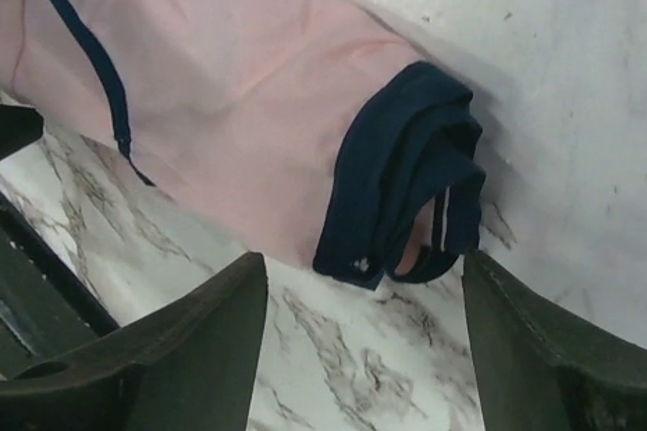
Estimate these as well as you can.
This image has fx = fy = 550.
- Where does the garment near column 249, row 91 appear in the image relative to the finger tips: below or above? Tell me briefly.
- In the image, the garment near column 249, row 91 is above the finger tips.
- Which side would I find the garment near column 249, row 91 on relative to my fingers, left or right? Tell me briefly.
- It's left for the garment near column 249, row 91.
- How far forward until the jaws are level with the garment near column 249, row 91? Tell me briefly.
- The garment near column 249, row 91: 2.2 inches.
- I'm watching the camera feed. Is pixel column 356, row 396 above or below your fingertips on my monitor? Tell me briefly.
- Pixel column 356, row 396 appears below the fingertips in the photo.
